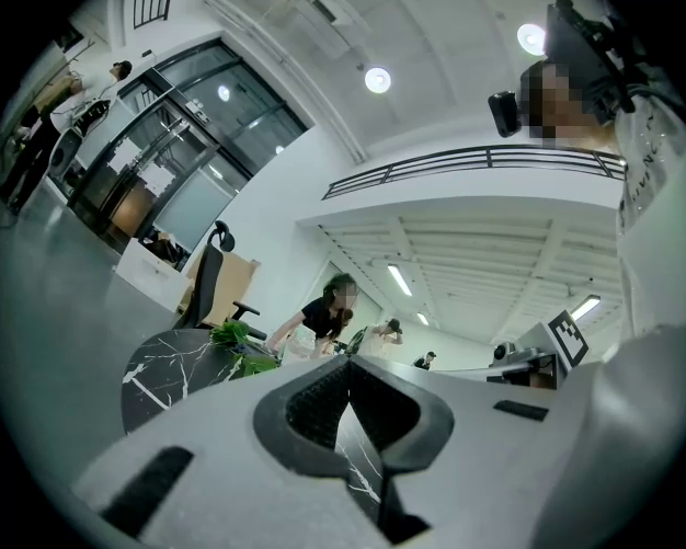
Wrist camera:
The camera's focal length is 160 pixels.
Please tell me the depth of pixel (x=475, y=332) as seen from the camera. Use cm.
about 419.6 cm
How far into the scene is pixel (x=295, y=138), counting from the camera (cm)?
about 323.7 cm
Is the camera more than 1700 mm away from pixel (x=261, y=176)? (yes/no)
yes
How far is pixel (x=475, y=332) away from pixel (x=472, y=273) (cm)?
about 323.2 cm
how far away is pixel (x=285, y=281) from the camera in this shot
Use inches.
about 131.3 in
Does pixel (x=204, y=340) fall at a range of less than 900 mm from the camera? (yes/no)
yes
